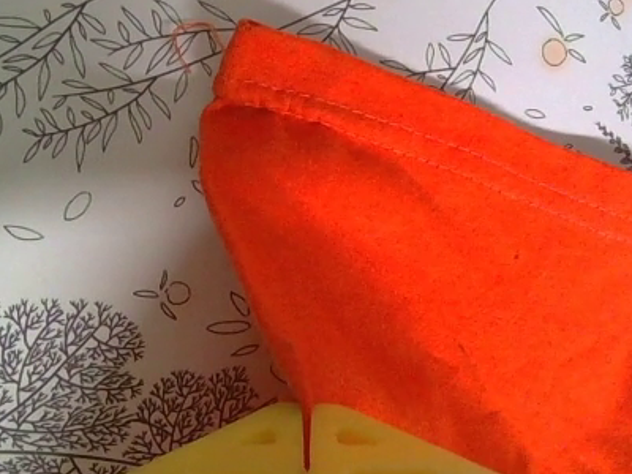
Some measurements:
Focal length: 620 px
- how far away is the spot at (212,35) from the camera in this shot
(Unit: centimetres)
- ~13.9 centimetres
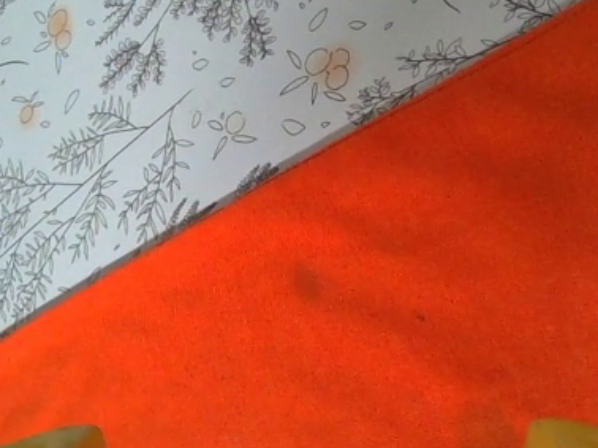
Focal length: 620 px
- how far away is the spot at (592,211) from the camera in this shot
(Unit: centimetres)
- ~15.7 centimetres
